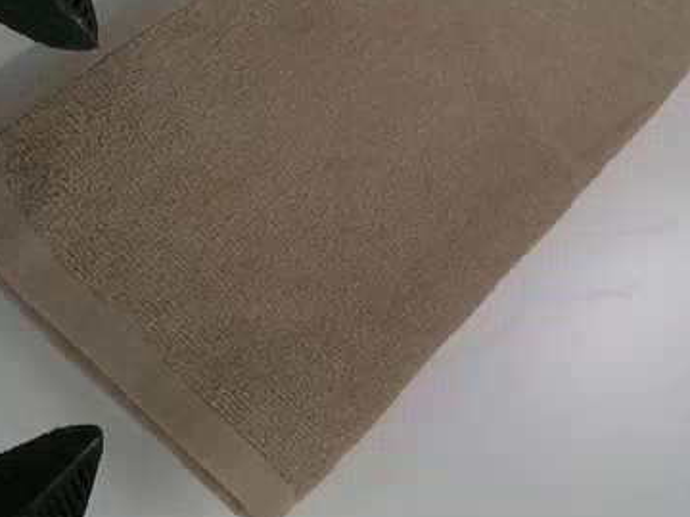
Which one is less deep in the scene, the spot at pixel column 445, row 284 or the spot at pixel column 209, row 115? Looking at the spot at pixel column 445, row 284 and the spot at pixel column 209, row 115, what sits nearer the lens is the spot at pixel column 209, row 115.
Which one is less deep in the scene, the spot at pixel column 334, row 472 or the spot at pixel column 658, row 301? Looking at the spot at pixel column 334, row 472 and the spot at pixel column 658, row 301, what sits nearer the lens is the spot at pixel column 334, row 472.
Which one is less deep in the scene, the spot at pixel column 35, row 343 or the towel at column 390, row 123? Looking at the spot at pixel column 35, row 343 and the towel at column 390, row 123, what sits nearer the lens is the spot at pixel column 35, row 343.
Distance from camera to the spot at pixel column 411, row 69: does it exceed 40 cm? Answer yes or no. No
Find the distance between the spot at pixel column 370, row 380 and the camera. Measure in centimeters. The scene depth at the spot at pixel column 370, row 380 is 30.1 cm.
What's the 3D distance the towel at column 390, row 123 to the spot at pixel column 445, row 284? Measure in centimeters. As the crow flies, the towel at column 390, row 123 to the spot at pixel column 445, row 284 is 7.1 cm.
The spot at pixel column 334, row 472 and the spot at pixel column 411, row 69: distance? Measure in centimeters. Measured point to point, the spot at pixel column 334, row 472 and the spot at pixel column 411, row 69 are 16.4 cm apart.
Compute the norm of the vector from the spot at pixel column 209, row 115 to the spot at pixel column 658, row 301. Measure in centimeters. The vector from the spot at pixel column 209, row 115 to the spot at pixel column 658, row 301 has a length of 24.3 cm.
